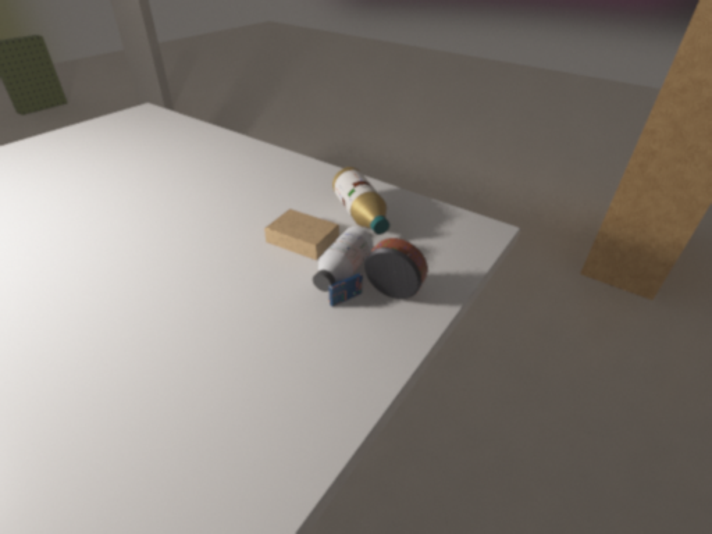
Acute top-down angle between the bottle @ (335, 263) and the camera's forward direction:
26 deg
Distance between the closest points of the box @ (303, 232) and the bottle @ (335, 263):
0.9 inches
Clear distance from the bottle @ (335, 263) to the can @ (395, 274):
0.8 inches
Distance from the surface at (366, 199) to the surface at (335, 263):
6.4 inches
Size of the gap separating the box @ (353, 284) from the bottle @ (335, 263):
0.3 inches
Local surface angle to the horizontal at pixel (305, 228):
0 deg
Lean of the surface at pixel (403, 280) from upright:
0 deg
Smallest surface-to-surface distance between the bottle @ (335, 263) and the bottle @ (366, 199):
1.4 inches
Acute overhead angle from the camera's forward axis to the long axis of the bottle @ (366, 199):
22 deg
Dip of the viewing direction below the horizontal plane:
38 deg
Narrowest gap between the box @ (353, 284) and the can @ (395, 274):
0.3 inches
